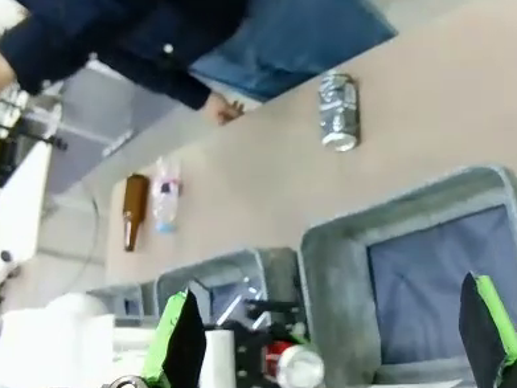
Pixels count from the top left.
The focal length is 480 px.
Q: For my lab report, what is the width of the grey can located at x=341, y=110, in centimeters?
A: Roughly 6.1cm.
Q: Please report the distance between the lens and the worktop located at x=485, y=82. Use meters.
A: About 0.597m.
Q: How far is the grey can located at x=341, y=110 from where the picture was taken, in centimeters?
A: 71.3cm.
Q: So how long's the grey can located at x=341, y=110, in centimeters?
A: Roughly 12.1cm.
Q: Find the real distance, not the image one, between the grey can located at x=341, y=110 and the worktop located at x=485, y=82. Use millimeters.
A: roughly 218mm
